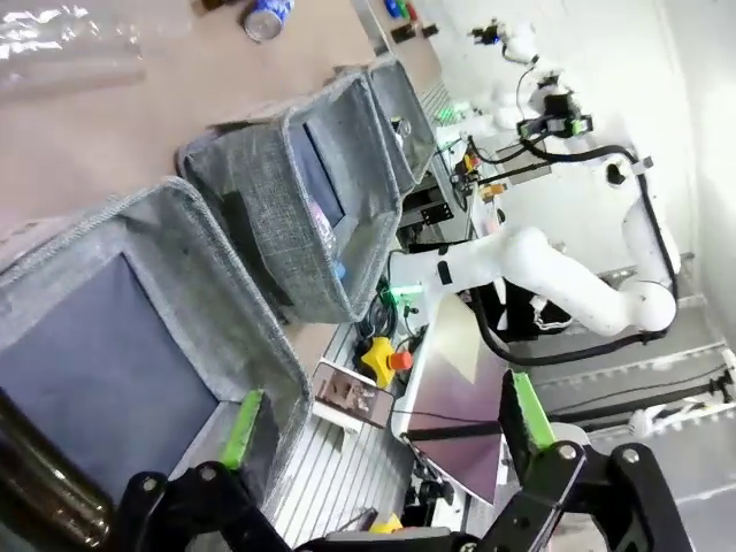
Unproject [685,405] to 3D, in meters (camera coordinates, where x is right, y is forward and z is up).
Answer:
(1.162, 1.163, -0.452)

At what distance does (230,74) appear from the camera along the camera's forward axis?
1.456ft

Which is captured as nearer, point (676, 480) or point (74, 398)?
point (74, 398)

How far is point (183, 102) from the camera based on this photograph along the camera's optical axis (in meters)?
0.371

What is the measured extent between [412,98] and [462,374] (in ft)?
2.362

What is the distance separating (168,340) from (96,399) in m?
0.082

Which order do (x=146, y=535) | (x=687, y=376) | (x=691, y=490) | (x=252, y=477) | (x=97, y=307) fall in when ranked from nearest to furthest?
(x=146, y=535) < (x=252, y=477) < (x=97, y=307) < (x=691, y=490) < (x=687, y=376)

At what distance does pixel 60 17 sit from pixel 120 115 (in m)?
0.119

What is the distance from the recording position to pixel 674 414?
3.832 ft

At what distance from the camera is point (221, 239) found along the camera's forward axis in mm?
292

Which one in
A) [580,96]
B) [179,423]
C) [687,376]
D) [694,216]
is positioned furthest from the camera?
[694,216]

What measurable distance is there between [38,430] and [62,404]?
0.134 feet

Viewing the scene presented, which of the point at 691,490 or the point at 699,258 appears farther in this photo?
the point at 699,258

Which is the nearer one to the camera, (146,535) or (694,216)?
(146,535)

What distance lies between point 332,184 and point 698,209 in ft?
11.699

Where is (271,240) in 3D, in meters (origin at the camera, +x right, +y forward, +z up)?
(-0.085, 0.360, 0.036)

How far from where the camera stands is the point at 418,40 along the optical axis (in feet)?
6.562

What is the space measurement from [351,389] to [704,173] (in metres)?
3.347

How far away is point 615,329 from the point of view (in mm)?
807

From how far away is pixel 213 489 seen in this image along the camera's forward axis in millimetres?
90

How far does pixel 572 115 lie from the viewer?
0.661 m

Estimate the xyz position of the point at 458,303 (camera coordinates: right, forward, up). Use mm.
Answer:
(276, 1264, -65)

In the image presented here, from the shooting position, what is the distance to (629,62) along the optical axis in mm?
2254
